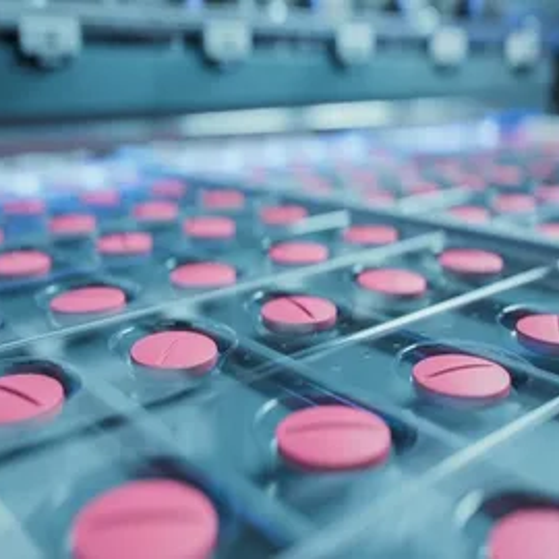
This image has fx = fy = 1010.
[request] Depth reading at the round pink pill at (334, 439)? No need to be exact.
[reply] 9cm
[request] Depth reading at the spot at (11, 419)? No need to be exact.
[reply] 9cm
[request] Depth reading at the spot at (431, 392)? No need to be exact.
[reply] 10cm
